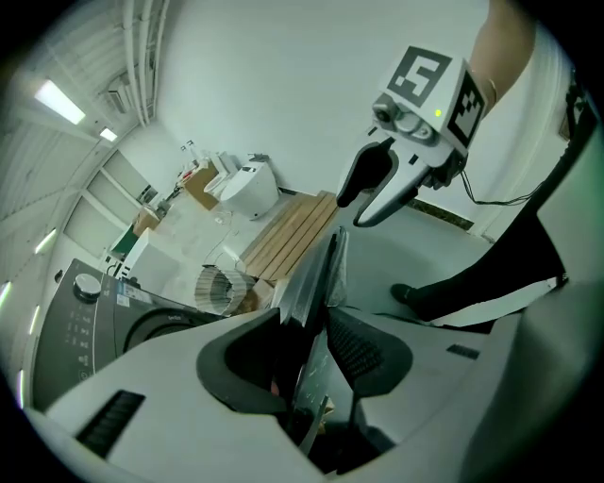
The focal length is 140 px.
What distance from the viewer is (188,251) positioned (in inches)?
79.20

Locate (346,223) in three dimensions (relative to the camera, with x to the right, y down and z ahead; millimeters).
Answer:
(351, -131, 1097)

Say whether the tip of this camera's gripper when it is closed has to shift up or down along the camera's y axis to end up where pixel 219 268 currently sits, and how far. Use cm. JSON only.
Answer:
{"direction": "down", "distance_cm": 15.1}

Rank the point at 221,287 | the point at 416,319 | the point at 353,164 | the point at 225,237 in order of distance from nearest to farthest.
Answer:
the point at 353,164 → the point at 416,319 → the point at 221,287 → the point at 225,237

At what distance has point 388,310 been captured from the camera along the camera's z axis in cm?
72.9

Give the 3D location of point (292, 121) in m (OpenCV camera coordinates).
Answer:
(-0.093, -1.090, 1.095)

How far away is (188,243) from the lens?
6.972 ft

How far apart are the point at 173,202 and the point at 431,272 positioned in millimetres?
6206

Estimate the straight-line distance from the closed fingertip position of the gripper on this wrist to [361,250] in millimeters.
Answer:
937

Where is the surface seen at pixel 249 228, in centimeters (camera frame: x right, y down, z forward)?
(-70.3, -14.7, 185.1)

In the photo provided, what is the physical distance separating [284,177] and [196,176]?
5.497 feet

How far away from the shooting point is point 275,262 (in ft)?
3.944

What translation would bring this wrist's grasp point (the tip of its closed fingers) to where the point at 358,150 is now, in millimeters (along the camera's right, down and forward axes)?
(69, -176, 61)

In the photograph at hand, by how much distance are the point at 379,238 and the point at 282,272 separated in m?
0.777

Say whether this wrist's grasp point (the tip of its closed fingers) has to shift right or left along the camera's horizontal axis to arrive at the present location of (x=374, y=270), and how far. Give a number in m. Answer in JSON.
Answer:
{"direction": "right", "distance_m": 0.462}

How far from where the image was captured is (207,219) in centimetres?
234.5

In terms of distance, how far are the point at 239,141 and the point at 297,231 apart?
1636 millimetres

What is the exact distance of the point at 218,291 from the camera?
3.772 ft

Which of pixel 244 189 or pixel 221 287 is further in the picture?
pixel 244 189

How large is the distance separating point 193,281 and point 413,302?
2297 mm

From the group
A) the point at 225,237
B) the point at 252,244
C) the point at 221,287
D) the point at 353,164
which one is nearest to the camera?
the point at 353,164

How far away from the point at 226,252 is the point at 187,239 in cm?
125.3

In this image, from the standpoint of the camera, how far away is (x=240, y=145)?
178.9cm

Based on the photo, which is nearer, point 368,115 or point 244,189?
point 368,115

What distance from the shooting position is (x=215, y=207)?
8.173 ft

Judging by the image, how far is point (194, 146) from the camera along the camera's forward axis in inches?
103.81

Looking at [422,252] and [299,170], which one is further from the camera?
[299,170]
